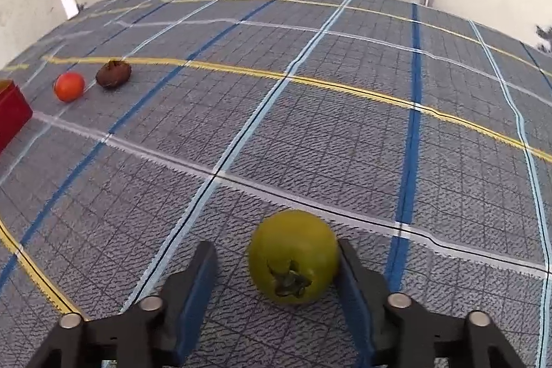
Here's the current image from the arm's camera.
1. width of the green tomato?
35 mm
2. The checked cloth — depth?
170 mm
3. Guess how far the green tomato is from the lens.
99 mm
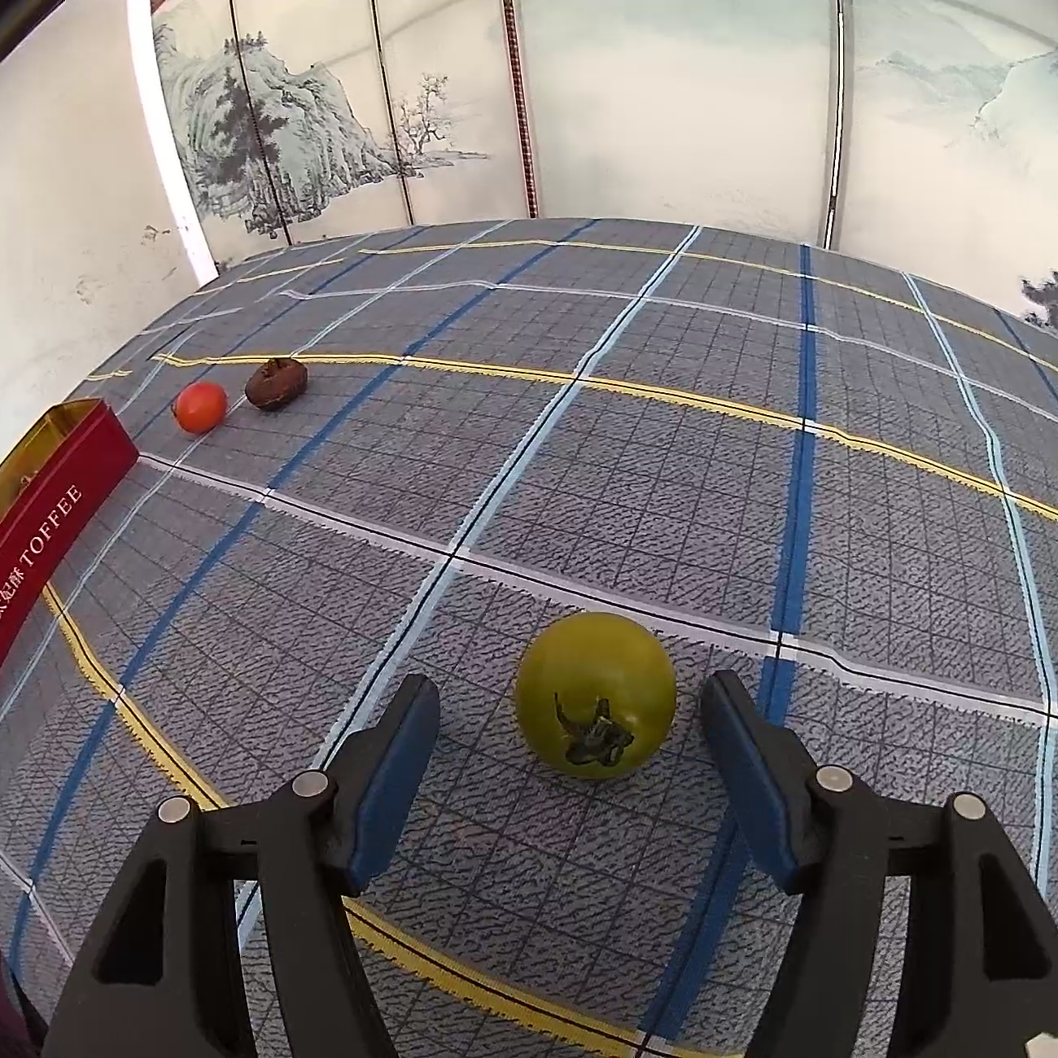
4. The plaid cloth — depth?
186 mm
5. Guess how far the dark brown fruit is from the lens.
232 mm
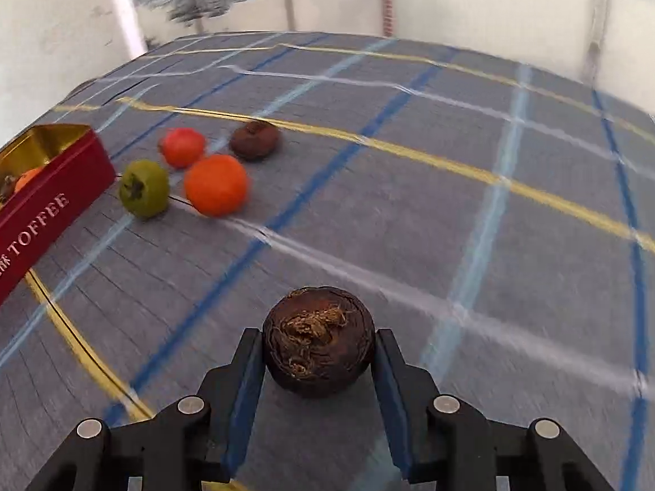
6. The brown fruit — depth?
103 mm
